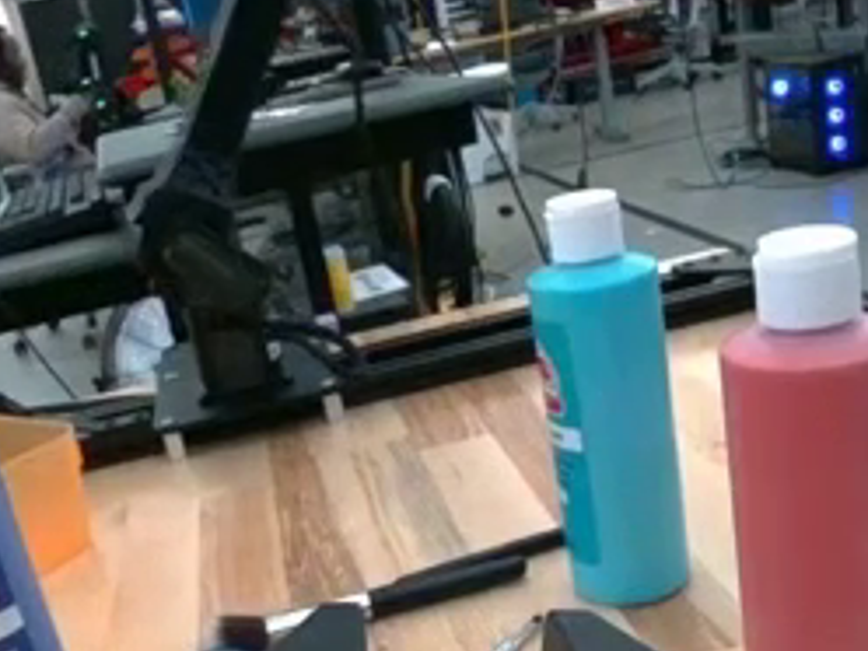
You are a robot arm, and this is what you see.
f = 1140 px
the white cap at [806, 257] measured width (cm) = 2.6
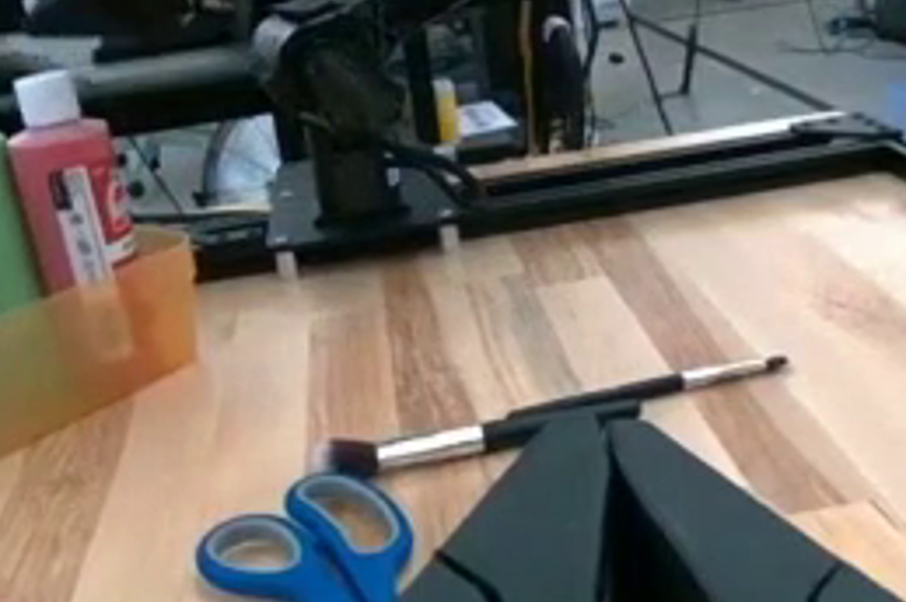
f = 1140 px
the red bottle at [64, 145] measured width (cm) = 4.6
